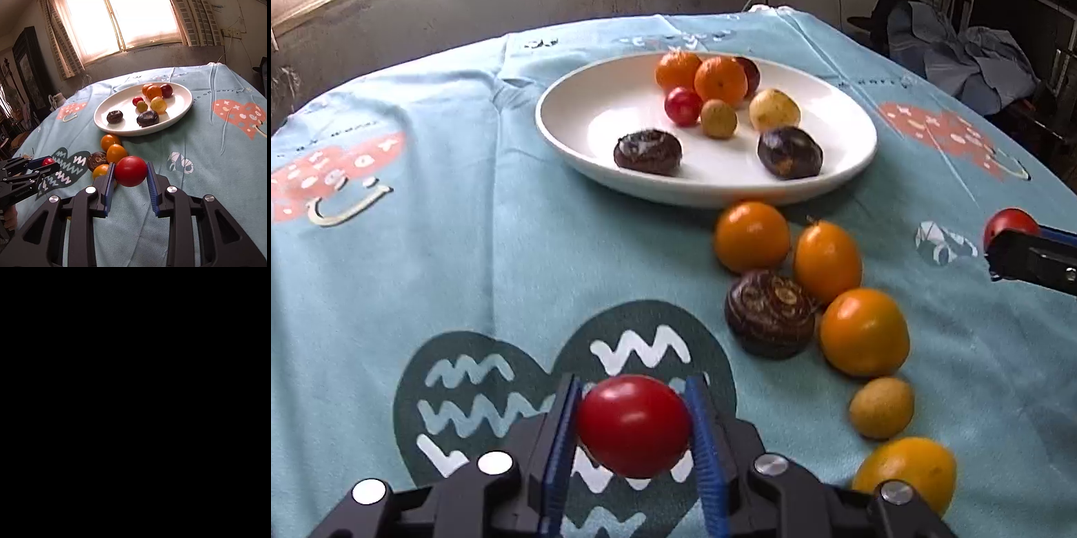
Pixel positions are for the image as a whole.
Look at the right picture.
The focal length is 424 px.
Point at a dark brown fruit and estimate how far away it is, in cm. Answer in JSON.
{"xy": [769, 314], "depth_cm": 17.0}
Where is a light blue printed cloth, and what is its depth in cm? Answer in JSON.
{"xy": [389, 279], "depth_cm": 21.2}
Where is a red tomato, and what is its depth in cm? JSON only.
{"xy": [634, 425], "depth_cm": 10.0}
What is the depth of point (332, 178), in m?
0.284
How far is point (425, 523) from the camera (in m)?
0.064
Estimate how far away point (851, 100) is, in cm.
29.9
